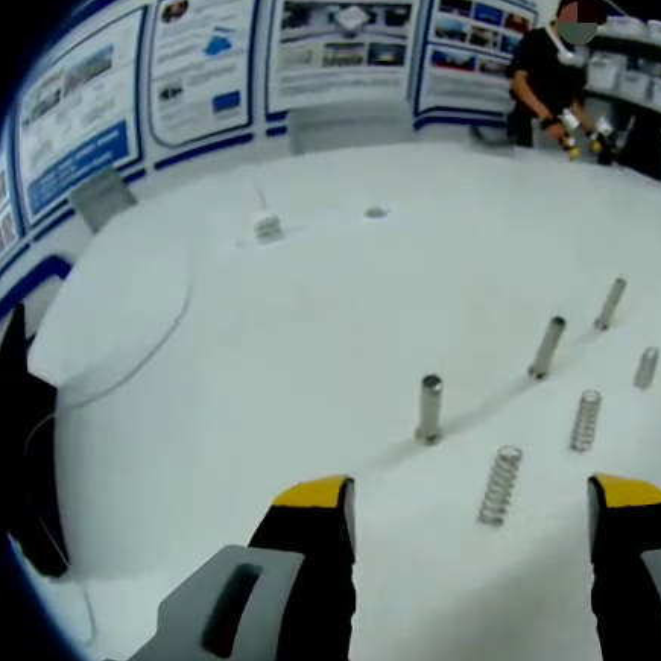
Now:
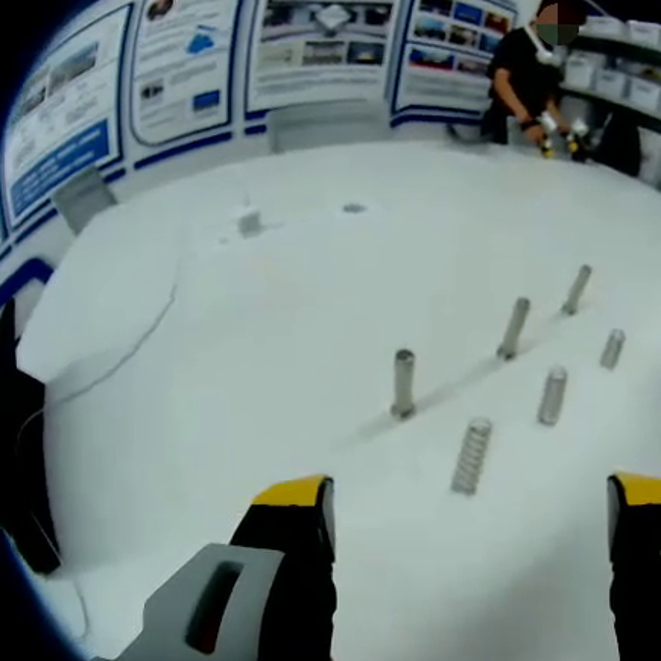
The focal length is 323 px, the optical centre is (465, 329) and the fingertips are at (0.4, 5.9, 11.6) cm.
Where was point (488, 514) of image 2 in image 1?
[516, 546]
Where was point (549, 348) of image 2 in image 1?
[581, 367]
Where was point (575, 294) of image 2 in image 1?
[608, 309]
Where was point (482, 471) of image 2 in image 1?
[511, 502]
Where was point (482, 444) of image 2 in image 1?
[511, 473]
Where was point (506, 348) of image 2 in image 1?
[538, 368]
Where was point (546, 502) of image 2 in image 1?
[575, 534]
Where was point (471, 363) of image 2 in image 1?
[501, 383]
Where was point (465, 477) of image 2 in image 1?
[493, 509]
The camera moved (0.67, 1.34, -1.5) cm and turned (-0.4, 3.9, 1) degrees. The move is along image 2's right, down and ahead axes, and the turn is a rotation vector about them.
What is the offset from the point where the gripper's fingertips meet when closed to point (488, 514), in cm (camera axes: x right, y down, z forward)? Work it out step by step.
In image 1: (516, 546)
Lens distortion: too large to triangulate
Estimated depth: about 17.6 cm
Right of the camera: about 1.4 cm
Down from the camera: about 11.4 cm
From the fingertips = (right, down, depth) - fingertips = (1.4, 11.4, 17.6) - (0.4, 5.9, 11.6) = (1.0, 5.5, 6.0) cm
Would the fingertips close on that exact spot? no
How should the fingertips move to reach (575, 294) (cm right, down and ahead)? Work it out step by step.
In image 1: (608, 309)
Lens distortion: too large to triangulate
Estimated depth: about 33.3 cm
Right of the camera: about 11.8 cm
Down from the camera: about -3.8 cm
From the fingertips = (right, down, depth) - fingertips = (11.8, -3.8, 33.3) - (0.4, 5.9, 11.6) = (11.4, -9.7, 21.7) cm
Would the fingertips close on that exact spot? no
